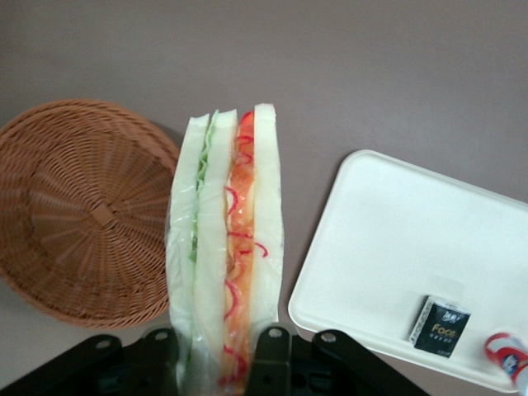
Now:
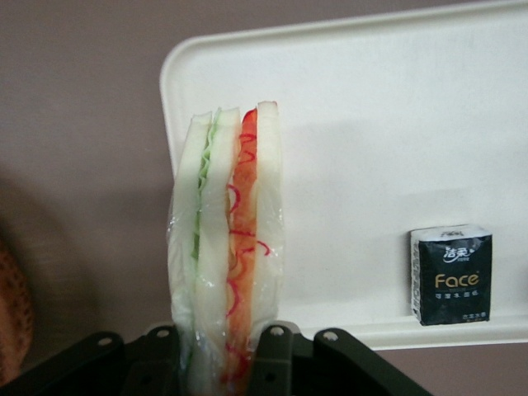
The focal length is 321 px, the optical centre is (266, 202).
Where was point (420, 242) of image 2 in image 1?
[434, 304]
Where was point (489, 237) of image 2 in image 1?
[468, 315]
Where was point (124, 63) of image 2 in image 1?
[323, 141]
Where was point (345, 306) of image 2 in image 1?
[374, 322]
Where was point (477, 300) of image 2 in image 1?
[448, 345]
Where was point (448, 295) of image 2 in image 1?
[436, 337]
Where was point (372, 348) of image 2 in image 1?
[378, 351]
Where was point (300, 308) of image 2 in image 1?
[349, 314]
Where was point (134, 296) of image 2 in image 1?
hidden
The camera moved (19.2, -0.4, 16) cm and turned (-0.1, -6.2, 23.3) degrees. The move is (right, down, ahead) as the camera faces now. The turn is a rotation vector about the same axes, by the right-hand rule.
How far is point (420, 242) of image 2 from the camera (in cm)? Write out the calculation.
Match in image 1: (434, 304)
Lens distortion: small
Corrected for the turn = (434, 304) rotated by (0.1, 6.2, -23.3) degrees = (510, 223)
Shift in x = 510 - 420 = 90 px
Pixels from centre = 510 - 266 = 244 px
Depth = (focal length · move right - pixels from centre · move ahead) / shift = (321 · 19.2 - 244 · 16) / 90 = (6163.2 - 3904) / 90 = 2259.2 / 90 = 25.1 cm
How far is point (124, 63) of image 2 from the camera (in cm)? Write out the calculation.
Match in image 1: (323, 141)
Lens distortion: small
Corrected for the turn = (323, 141) rotated by (0.1, 6.2, -23.3) degrees = (329, 114)
Shift in x = 329 - 124 = 205 px
Pixels from centre = 329 - 266 = 63 px
Depth = (focal length · move right - pixels from centre · move ahead) / shift = (321 · 19.2 - 63 · 16) / 205 = (6163.2 - 1008) / 205 = 5155.2 / 205 = 25.1 cm
